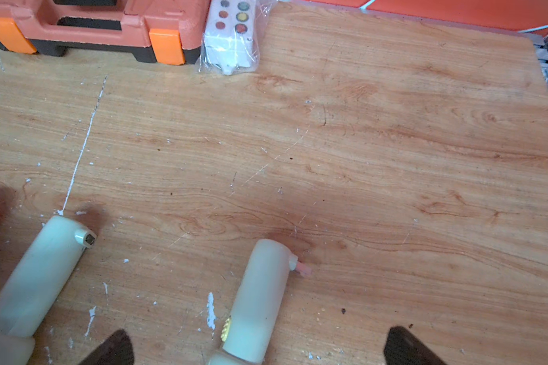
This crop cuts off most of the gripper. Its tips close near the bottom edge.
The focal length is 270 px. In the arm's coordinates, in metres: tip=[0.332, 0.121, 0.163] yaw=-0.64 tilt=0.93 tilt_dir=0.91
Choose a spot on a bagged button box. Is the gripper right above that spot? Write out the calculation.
Bagged button box: pixel (231, 36)
Going straight down, the gripper lands at: (256, 337)
Gap right in the picture: about -0.035 m
Gap up in the picture: about 0.300 m
Picture right, in the arm's axes = (cos(yaw), sin(yaw)) = (cos(-0.64), sin(-0.64)) = (0.802, -0.597)
Picture up, in the arm's axes = (-sin(yaw), cos(yaw)) = (0.597, 0.802)
Move = gap right * picture right + gap up * picture up = -0.035 * (0.802, -0.597) + 0.300 * (0.597, 0.802) = (0.151, 0.261) m
Target = tip + move = (0.332, 0.121) + (0.151, 0.261) = (0.483, 0.382) m
Length of the move = sqrt(0.151^2 + 0.261^2) = 0.302 m
Lined up (within 0.02 m)? 0.302 >= 0.02, so no
